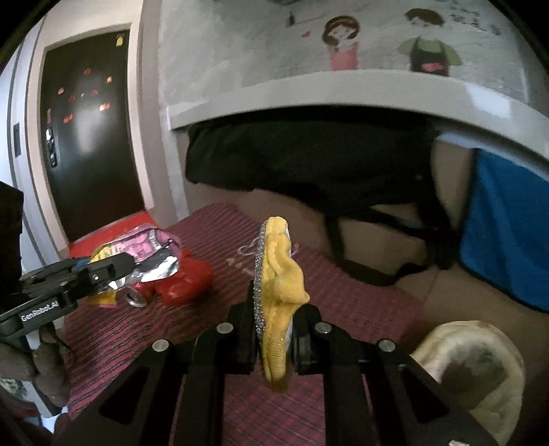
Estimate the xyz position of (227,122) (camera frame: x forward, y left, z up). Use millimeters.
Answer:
(477, 117, 280)

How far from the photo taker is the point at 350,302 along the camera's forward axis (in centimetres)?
30.8

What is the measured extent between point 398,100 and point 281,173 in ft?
0.814

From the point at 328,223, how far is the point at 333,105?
207 millimetres

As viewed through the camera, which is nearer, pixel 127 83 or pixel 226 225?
pixel 226 225

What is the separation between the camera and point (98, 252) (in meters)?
0.143

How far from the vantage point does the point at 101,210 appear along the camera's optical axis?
1.705 m

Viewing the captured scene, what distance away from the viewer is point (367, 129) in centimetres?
25.7

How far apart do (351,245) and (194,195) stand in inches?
26.61

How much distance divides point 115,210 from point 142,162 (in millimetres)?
607

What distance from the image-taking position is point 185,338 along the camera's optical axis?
0.258 m

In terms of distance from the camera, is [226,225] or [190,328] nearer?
[190,328]

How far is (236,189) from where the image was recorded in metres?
0.553

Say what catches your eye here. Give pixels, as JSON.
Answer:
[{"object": "dark door", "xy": [86, 130]}, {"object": "cream fuzzy slipper", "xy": [474, 364]}]

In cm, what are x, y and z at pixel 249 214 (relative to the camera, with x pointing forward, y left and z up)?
(57.3, 6.6, 4.8)

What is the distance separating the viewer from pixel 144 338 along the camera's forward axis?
25.0 centimetres

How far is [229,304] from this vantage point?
1.046 ft

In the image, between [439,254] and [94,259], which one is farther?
[439,254]
